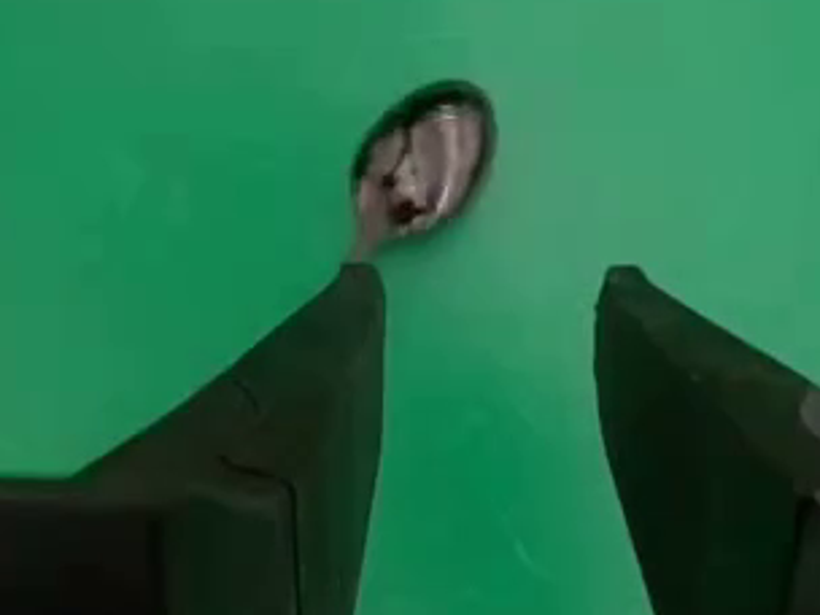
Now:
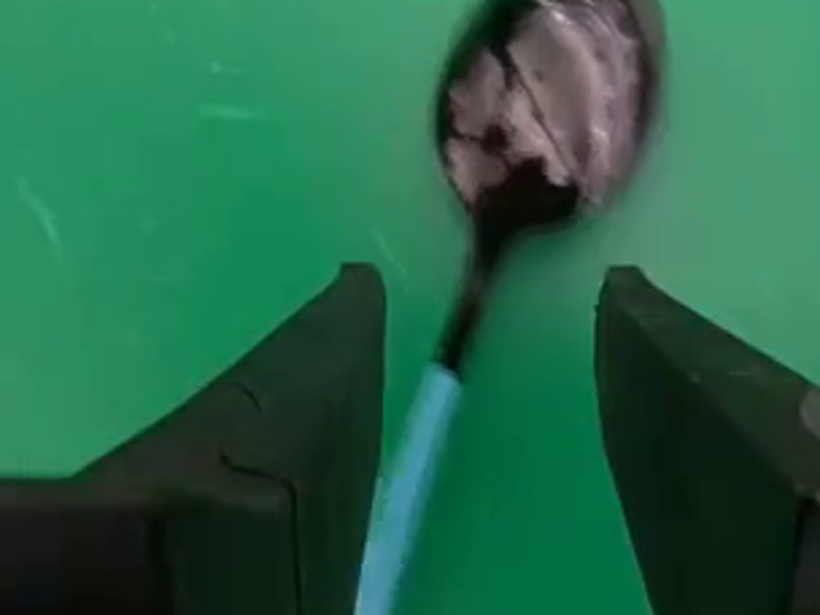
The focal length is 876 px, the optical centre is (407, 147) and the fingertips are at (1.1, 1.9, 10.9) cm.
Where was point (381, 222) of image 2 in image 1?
[313, 225]
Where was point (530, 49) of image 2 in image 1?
[422, 133]
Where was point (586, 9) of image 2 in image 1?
[464, 114]
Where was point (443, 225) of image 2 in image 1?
[348, 231]
